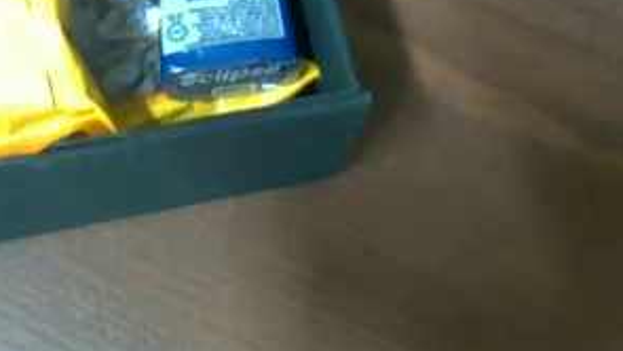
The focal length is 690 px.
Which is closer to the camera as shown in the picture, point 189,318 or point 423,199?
point 189,318

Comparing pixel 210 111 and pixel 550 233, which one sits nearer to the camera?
pixel 210 111

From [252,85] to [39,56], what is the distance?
0.059 meters

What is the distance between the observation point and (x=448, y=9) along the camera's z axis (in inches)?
10.79

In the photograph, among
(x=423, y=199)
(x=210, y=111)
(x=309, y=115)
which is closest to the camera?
(x=309, y=115)

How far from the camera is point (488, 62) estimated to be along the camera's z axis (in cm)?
26.9

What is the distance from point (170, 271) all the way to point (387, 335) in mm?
77

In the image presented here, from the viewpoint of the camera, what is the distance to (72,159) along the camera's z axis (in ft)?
0.537

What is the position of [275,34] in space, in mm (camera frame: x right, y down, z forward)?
(-10, -39, 188)

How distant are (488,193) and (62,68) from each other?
6.14 inches

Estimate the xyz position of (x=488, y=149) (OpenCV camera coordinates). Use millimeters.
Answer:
(66, -10, 259)

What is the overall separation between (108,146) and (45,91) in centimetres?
2.7

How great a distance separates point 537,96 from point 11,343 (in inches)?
8.23

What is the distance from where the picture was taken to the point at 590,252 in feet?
0.830

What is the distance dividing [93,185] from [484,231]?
0.138 meters

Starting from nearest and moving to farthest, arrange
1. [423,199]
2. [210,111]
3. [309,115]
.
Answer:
[309,115]
[210,111]
[423,199]

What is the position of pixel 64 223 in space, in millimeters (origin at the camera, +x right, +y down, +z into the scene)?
(-81, 15, 223)

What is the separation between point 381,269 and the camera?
0.794 ft

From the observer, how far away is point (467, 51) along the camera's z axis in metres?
0.270

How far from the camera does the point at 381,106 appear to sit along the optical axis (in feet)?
0.849

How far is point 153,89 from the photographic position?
0.209m

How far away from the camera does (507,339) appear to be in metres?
0.241

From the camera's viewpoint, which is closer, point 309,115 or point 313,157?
point 309,115
